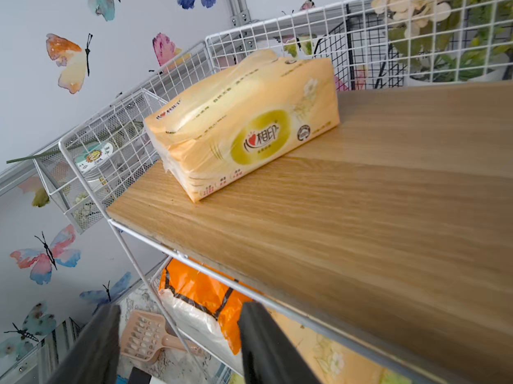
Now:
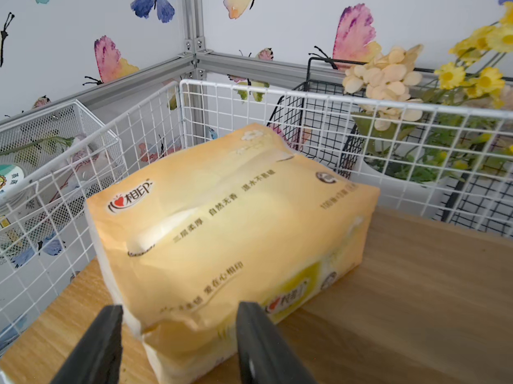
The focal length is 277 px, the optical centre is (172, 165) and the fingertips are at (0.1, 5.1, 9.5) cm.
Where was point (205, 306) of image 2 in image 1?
[204, 137]
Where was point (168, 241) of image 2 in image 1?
[189, 122]
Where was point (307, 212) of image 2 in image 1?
[271, 81]
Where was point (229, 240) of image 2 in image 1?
[222, 109]
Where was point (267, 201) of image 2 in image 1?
[248, 84]
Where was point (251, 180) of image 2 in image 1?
[242, 77]
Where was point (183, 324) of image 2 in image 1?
[188, 141]
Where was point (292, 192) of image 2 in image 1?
[265, 74]
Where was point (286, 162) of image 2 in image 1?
[268, 62]
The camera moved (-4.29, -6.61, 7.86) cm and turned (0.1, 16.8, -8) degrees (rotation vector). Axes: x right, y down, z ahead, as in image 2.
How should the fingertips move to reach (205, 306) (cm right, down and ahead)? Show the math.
In image 1: (204, 137)
Lens distortion: small
With the camera's turn undone = (204, 137) rotated by (-0.1, -16.8, 8) degrees = (126, 136)
Parallax in y = 136 - 306 = -170 px
Pixels from centre = 136 - 165 = -29 px
Depth = (focal length × move down - pixels from centre × move ahead) / parallax = (277 × (-6.61) - (-29) × 7.86) / (-170) = (-1830.97 - (-227.94)) / (-170) = -1603.03 / (-170) = 9.4 cm
Right of the camera ≈ 1.1 cm
Down from the camera ≈ 4.5 cm
Offset = (right, down, depth) - fingertips = (1.1, 4.5, 9.4) - (0.1, 5.1, 9.5) = (1.0, -0.6, -0.1) cm
Would closing now pinch that exact spot? yes
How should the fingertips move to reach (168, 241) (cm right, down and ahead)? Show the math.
In image 1: (189, 122)
Lens distortion: small
With the camera's turn undone = (189, 122) rotated by (-0.1, -16.8, 8) degrees = (113, 119)
Parallax in y = 119 - 241 = -122 px
Pixels from centre = 119 - 165 = -46 px
Depth = (focal length × move down - pixels from centre × move ahead) / parallax = (277 × (-6.61) - (-46) × 7.86) / (-122) = (-1830.97 - (-361.56)) / (-122) = -1469.41 / (-122) = 12.0 cm
Right of the camera ≈ -0.2 cm
Down from the camera ≈ 3.1 cm
Offset = (right, down, depth) - fingertips = (-0.2, 3.1, 12.0) - (0.1, 5.1, 9.5) = (-0.3, -2.0, 2.5) cm
Would closing now pinch that exact spot? no
